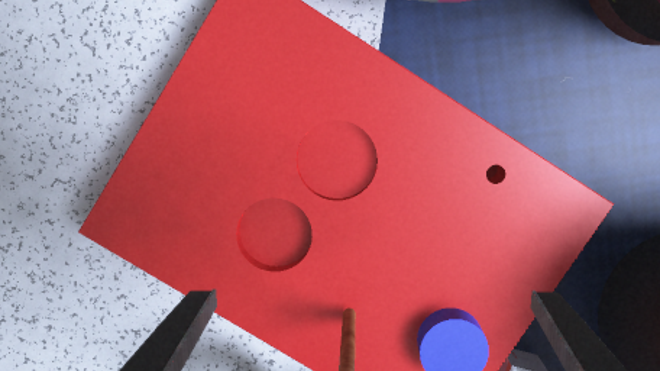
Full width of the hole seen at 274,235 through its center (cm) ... 3.1
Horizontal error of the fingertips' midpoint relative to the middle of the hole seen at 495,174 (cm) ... 5.4
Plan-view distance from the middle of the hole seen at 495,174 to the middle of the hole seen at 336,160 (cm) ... 6.4
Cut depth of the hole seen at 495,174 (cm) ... 1.2
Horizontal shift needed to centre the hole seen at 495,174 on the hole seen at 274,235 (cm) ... 9.2
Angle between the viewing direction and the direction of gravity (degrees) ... 12
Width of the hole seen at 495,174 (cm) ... 0.8
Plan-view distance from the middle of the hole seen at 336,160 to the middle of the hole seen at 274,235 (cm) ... 3.9
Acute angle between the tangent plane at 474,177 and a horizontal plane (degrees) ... 0
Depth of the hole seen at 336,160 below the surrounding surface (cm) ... 0.4
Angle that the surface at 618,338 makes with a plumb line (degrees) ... 8
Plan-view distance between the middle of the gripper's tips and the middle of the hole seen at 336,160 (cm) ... 2.6
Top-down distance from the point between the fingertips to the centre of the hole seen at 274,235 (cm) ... 3.9
